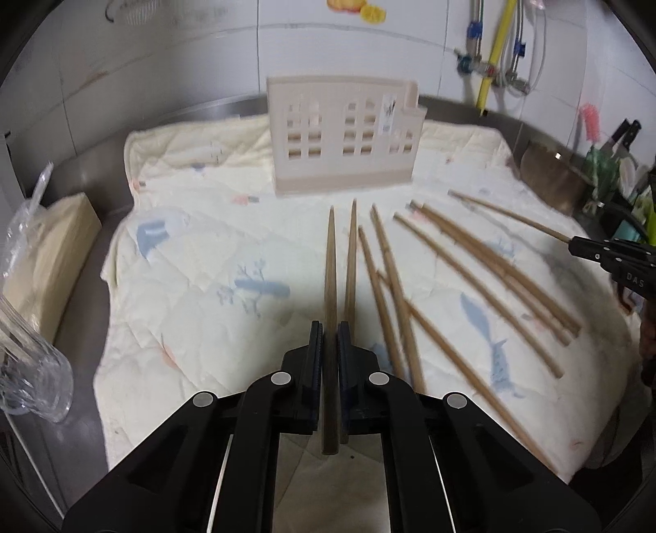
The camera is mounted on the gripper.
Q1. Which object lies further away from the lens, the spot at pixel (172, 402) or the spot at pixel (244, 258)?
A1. the spot at pixel (244, 258)

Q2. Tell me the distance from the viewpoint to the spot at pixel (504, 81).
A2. 33.8 cm

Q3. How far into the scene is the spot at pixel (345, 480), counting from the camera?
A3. 10.3 cm

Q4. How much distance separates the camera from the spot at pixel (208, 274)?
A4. 20.3 cm

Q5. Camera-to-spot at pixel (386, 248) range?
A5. 23.0 cm

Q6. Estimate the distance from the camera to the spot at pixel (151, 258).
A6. 20.7 cm

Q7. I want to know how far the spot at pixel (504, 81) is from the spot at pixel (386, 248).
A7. 51.7 cm

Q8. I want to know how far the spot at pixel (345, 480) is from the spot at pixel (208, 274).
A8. 18.9 cm

